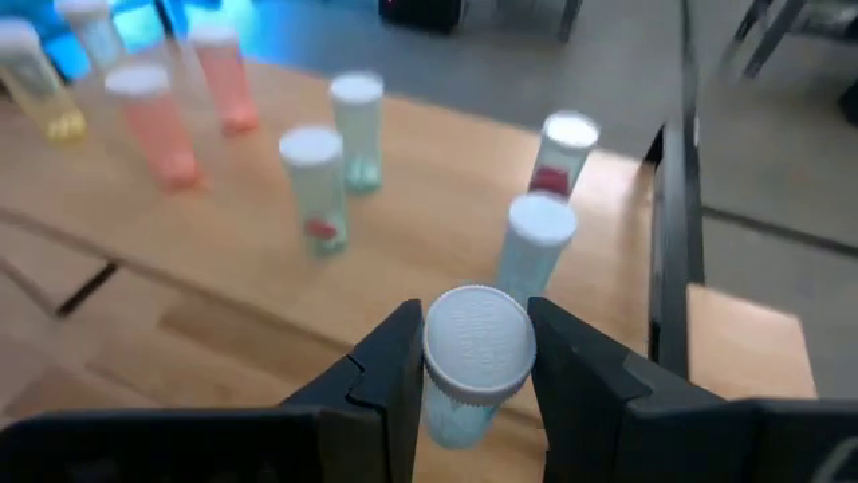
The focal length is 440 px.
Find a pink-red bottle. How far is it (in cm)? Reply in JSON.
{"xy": [212, 38], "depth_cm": 24.1}
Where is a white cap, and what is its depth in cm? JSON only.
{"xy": [477, 330], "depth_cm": 9.3}
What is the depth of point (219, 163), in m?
0.269
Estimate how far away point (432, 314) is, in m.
0.095
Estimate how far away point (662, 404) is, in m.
0.058
